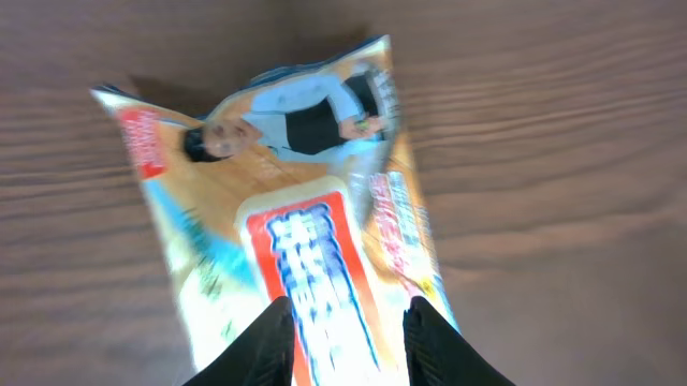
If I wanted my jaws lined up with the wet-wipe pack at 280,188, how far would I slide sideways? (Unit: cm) 2.5 cm to the left
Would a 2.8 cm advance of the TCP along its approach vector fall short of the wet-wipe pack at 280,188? Yes
